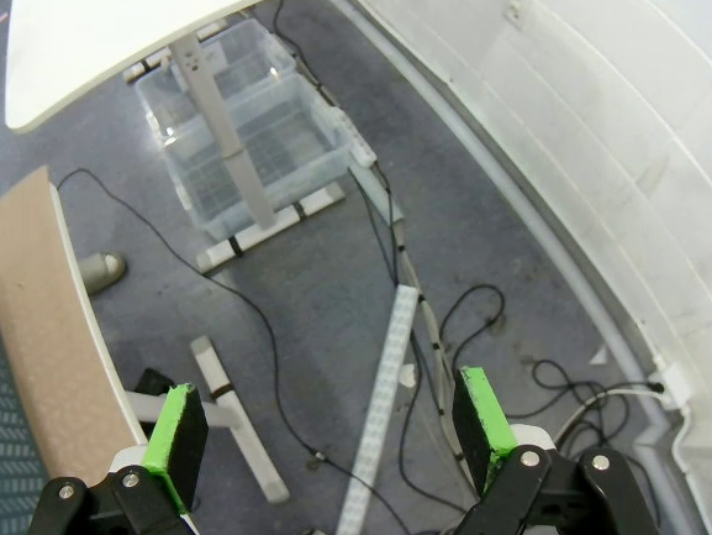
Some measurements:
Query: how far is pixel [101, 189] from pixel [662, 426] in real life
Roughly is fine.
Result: approx. 81 in
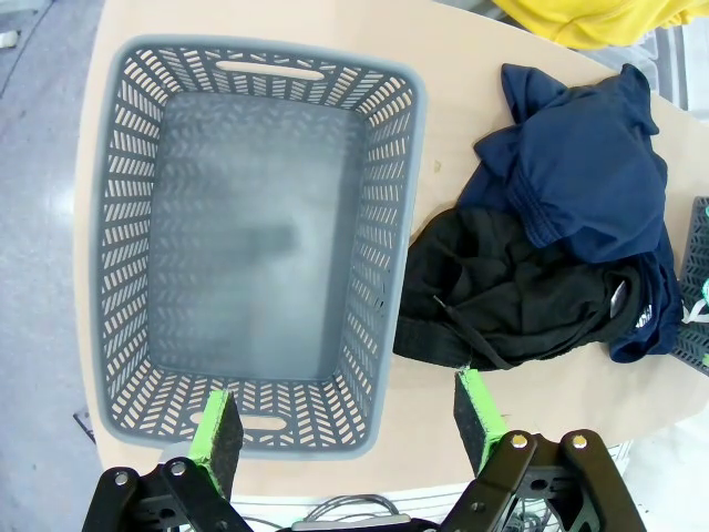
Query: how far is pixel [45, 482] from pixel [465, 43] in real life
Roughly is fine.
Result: approx. 83 in
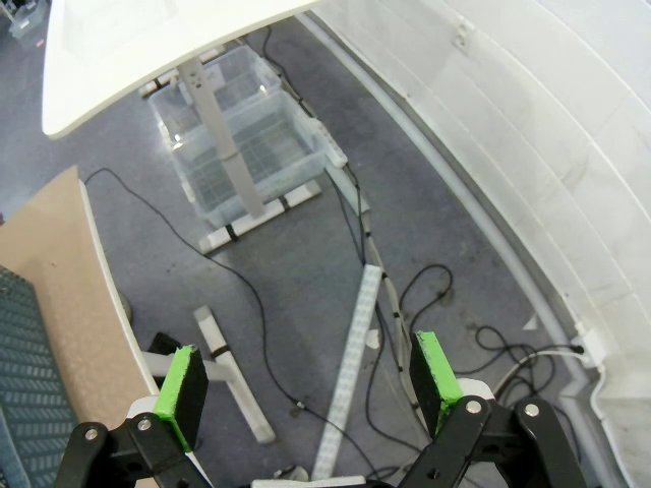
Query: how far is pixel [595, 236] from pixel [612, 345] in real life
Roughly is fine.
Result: approx. 15 in
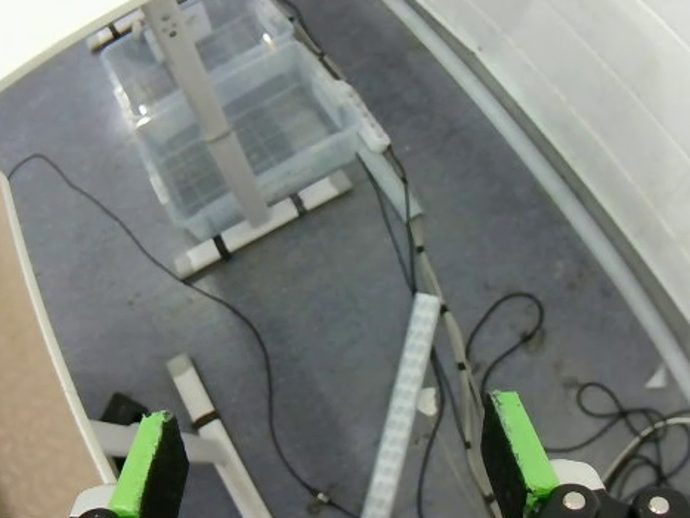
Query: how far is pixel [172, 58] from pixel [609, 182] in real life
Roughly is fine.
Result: approx. 39 in
